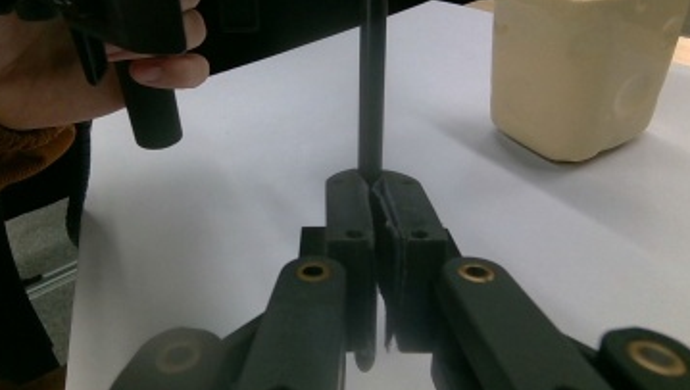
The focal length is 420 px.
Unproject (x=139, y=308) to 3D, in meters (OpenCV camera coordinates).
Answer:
(-0.123, 0.068, 0.246)

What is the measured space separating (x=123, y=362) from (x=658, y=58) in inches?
13.46

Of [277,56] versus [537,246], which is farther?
[277,56]

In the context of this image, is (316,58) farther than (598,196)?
Yes

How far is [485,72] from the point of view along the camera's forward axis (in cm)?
40.6

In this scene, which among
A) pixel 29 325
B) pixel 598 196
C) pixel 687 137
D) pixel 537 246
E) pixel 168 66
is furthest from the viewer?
pixel 29 325

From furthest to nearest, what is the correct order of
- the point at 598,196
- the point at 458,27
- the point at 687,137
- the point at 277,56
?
the point at 277,56 > the point at 458,27 > the point at 687,137 > the point at 598,196

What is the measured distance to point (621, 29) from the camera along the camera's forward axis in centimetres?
21.9

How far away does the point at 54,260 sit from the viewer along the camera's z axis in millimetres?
1351

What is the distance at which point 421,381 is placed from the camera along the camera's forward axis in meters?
0.188

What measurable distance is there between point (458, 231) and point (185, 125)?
1.008ft

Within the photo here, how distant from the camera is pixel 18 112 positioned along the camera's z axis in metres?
0.187

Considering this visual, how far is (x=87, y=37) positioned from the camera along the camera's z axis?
0.126 metres

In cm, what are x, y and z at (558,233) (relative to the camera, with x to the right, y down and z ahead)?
(12.0, 2.1, 23.8)

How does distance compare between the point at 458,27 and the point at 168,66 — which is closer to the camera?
the point at 168,66

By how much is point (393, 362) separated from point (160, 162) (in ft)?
0.934

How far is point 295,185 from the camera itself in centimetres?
31.5

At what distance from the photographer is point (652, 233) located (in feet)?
0.747

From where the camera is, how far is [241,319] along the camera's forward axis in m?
0.228

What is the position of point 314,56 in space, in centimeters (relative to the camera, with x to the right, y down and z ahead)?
(-3.9, -17.4, 51.8)

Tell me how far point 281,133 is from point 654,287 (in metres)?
0.290

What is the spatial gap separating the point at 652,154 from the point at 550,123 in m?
0.074

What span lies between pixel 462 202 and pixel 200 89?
0.365 metres
